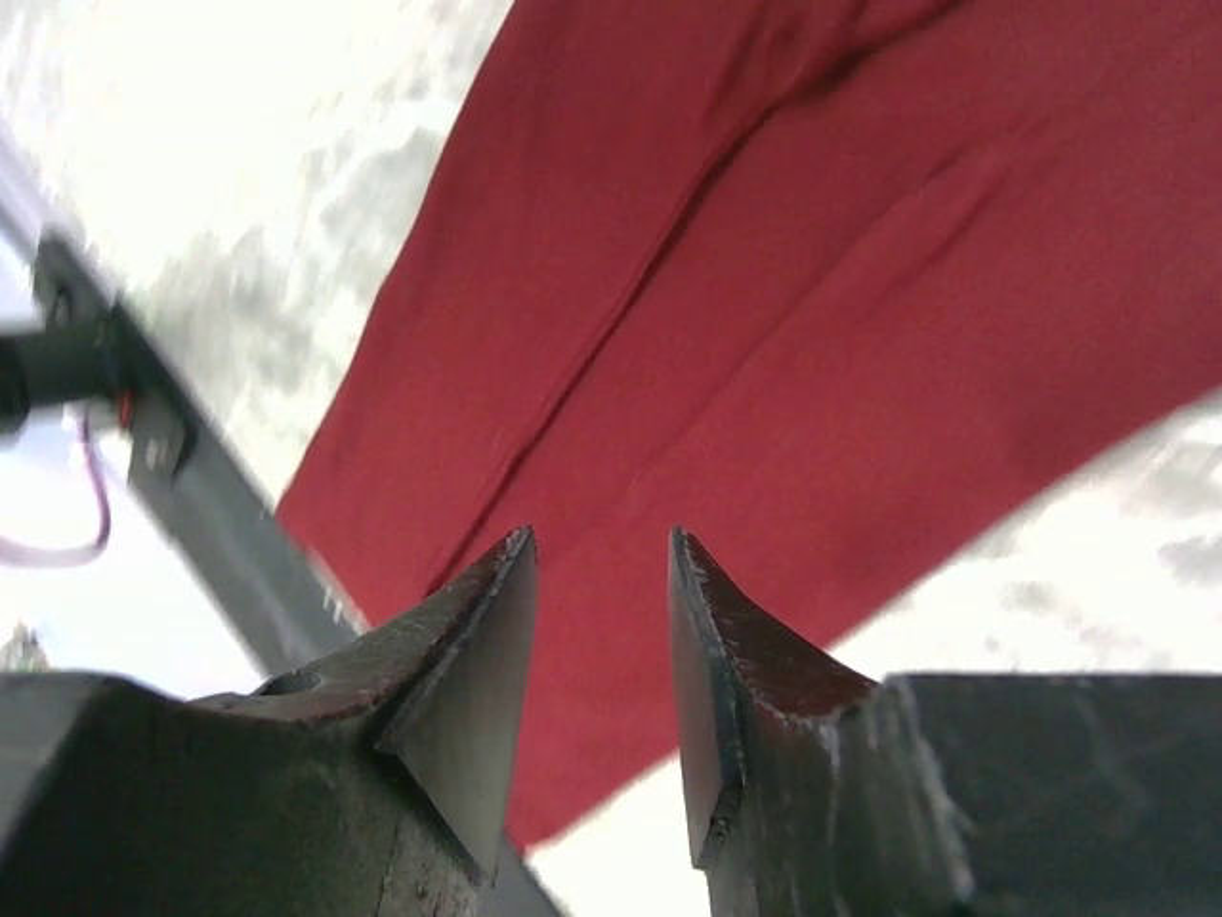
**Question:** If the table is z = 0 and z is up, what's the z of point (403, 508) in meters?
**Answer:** Relative to the table, the height of point (403, 508) is 0.000 m.

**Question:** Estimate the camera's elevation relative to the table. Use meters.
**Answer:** The camera is 0.253 m above the table.

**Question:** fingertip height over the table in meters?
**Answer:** The tool tip's height over the table is 0.141 m.

